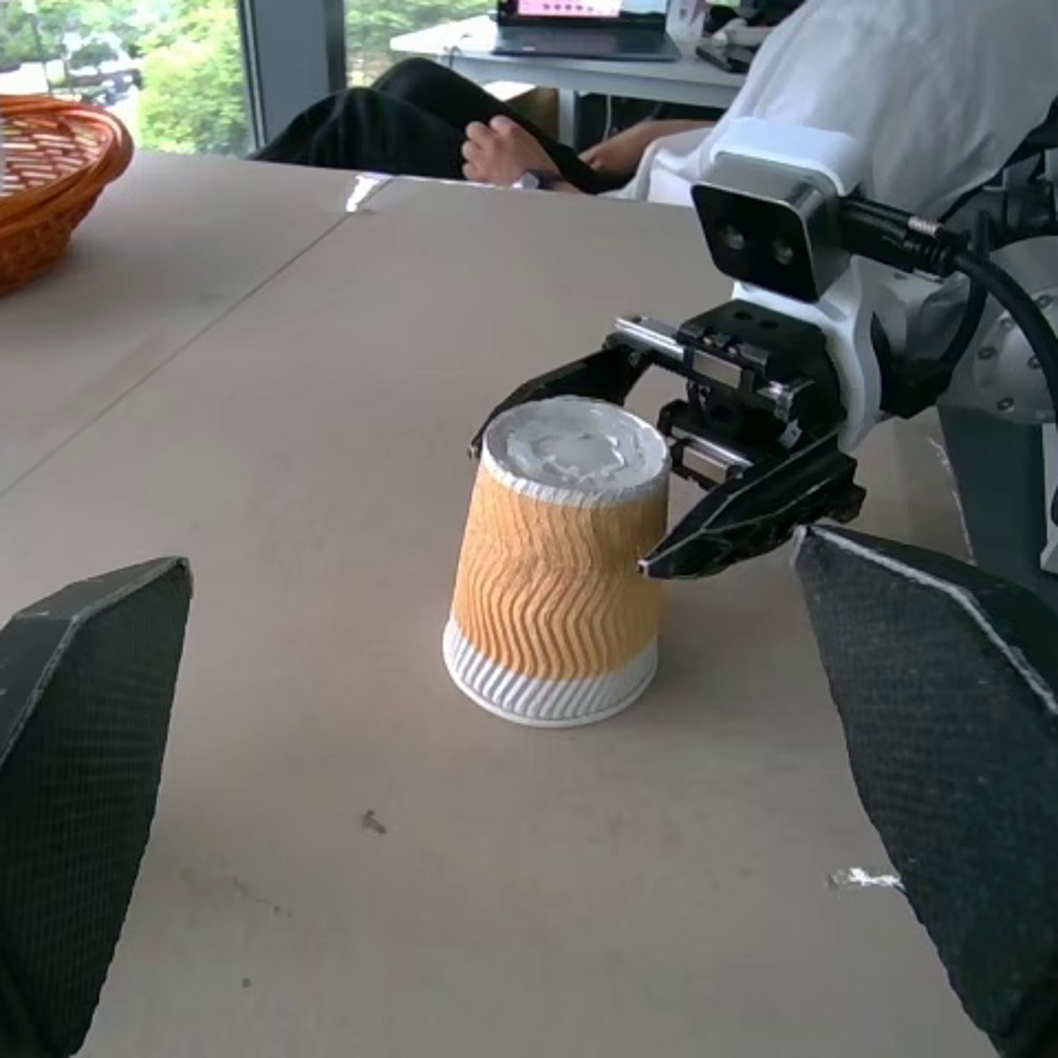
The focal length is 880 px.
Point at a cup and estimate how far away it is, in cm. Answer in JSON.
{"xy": [554, 622], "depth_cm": 25.2}
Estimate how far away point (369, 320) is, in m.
0.494
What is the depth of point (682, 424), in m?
0.292
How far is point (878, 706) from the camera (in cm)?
8.5
